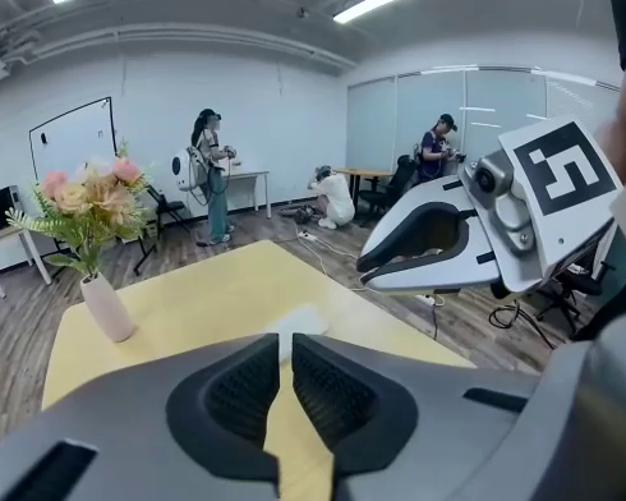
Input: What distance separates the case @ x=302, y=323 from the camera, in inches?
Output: 13.2 inches
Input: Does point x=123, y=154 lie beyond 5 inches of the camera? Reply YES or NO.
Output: YES
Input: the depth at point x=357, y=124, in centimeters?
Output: 338.8 centimeters
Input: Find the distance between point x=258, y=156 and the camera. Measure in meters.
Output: 2.938 meters
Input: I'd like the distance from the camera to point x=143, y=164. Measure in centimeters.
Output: 196.8 centimeters
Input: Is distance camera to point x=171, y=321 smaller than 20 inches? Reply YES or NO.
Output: YES
